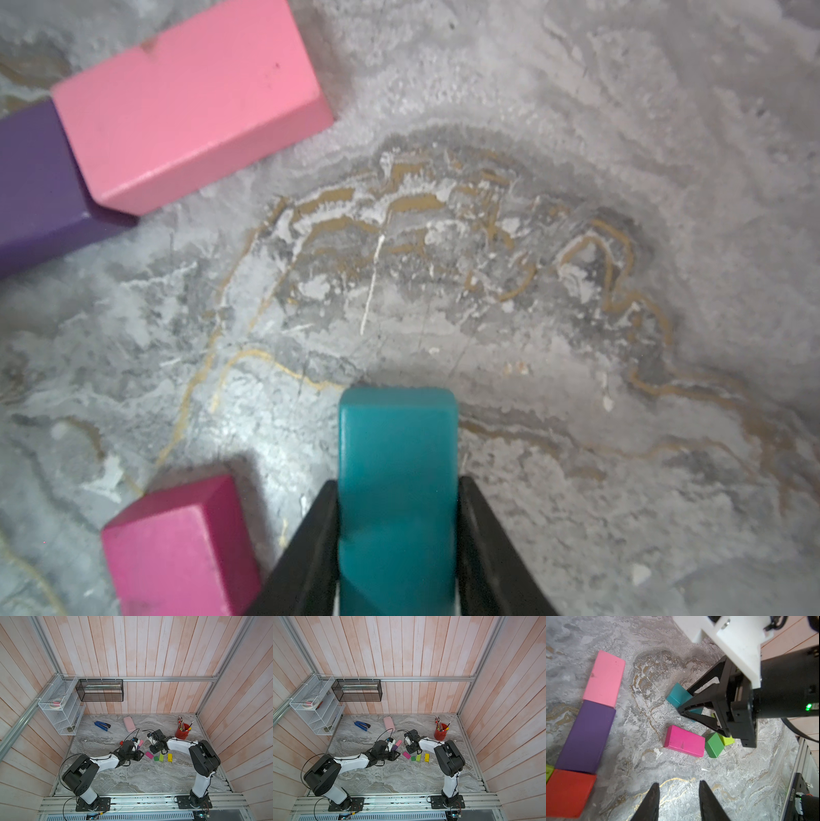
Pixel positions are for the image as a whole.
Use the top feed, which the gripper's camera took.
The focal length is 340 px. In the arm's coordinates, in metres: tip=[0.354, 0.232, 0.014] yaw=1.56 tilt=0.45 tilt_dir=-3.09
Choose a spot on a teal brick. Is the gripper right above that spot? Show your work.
Teal brick: pixel (396, 453)
Spot straight below the gripper: (404, 500)
Error right in the picture ≈ -0.001 m
Error up in the picture ≈ 0.018 m
Picture right, in the arm's axes = (cos(yaw), sin(yaw)) = (cos(1.56), sin(1.56)) = (0.011, 1.000)
Picture up, in the arm's axes = (-sin(yaw), cos(yaw)) = (-1.000, 0.011)
Move = error right × picture right + error up × picture up = -0.001 × (0.011, 1.000) + 0.018 × (-1.000, 0.011) = (-0.018, -0.001) m
New position = tip + move = (0.354, 0.232) + (-0.018, -0.001) = (0.336, 0.231) m
Distance to move = √((-0.018)² + (-0.001)²) = 0.018 m
Lined up (within 0.02 m)? 0.018 < 0.02, so yes
